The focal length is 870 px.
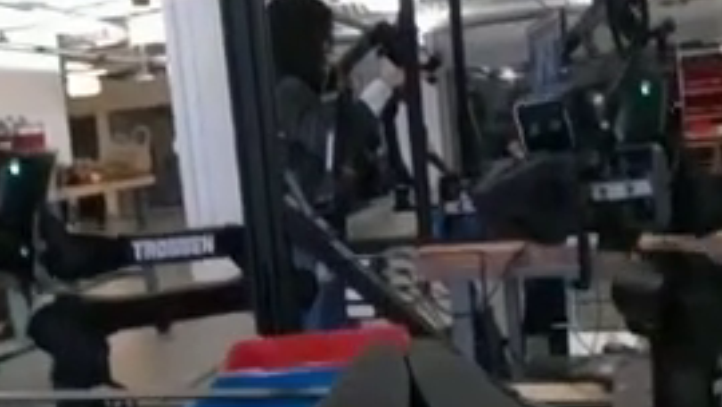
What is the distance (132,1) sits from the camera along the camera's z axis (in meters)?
4.751

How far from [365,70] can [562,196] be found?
1.747 m

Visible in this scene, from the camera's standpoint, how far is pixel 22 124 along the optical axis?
15.445 feet

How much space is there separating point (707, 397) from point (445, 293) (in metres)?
1.237

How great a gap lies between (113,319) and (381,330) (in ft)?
1.023

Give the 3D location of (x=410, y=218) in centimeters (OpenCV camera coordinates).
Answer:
(13.5, 4.3, 241.8)

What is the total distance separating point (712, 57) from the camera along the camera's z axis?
501.1 centimetres

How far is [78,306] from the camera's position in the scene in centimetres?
88.8

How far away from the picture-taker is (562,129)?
2.202 ft

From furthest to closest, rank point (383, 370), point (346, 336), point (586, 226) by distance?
point (346, 336), point (586, 226), point (383, 370)

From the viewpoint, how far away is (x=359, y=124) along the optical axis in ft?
7.597

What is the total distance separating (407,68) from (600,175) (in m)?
1.764

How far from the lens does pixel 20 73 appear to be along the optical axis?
15.516 ft

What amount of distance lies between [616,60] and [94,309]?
0.562 meters

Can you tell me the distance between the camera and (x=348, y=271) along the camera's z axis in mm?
797

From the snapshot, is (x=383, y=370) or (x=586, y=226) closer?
(x=383, y=370)

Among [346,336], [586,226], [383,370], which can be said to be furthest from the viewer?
[346,336]

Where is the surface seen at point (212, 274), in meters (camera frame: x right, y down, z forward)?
(-0.154, 0.074, 0.891)

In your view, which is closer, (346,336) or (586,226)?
(586,226)

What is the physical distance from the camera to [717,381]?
2.496 feet

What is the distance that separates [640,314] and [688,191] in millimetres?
111

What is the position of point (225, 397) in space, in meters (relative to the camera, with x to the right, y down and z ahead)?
(-0.099, 0.142, 0.625)
